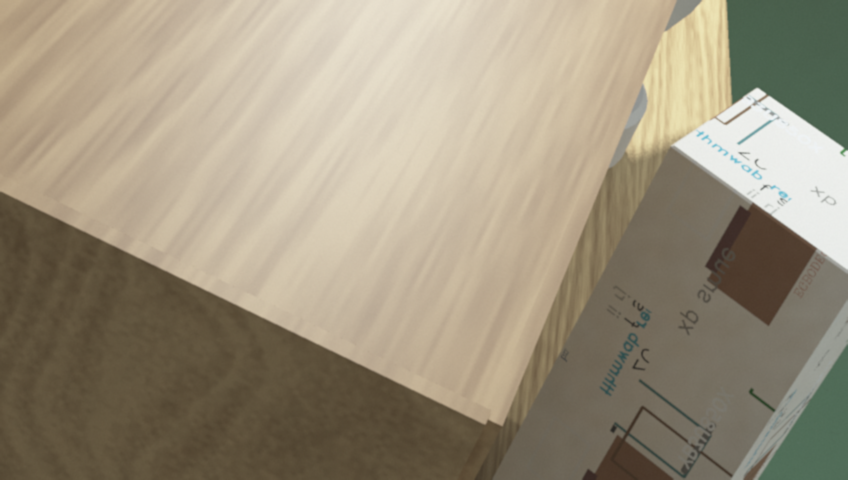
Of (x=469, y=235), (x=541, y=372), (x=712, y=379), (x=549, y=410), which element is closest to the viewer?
(x=469, y=235)

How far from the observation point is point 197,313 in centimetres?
41.4

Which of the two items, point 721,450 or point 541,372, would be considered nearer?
point 721,450

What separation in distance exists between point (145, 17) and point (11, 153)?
0.071 meters

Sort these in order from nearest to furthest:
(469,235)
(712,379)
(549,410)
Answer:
(469,235)
(712,379)
(549,410)

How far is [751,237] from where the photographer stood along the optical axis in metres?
0.623

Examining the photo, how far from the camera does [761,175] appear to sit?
0.632m

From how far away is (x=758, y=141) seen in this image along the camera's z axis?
2.126 ft

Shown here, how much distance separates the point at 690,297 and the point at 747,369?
0.031 m

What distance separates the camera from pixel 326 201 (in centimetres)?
44.8

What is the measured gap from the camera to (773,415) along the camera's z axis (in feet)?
2.120

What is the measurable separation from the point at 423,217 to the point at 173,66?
0.072 metres

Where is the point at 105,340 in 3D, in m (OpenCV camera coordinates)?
(-0.071, 0.022, 0.426)

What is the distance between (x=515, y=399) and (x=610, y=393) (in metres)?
0.129

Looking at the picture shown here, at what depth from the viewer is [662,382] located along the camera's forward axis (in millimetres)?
665

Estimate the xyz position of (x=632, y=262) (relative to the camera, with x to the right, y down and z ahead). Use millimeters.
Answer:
(71, 8, 654)

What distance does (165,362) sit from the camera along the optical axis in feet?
1.392

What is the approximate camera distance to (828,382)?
2167mm

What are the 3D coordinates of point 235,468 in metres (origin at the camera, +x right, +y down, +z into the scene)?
(-0.043, 0.052, 0.436)

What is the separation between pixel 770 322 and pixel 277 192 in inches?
9.50

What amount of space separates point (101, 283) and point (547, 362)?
0.434 m
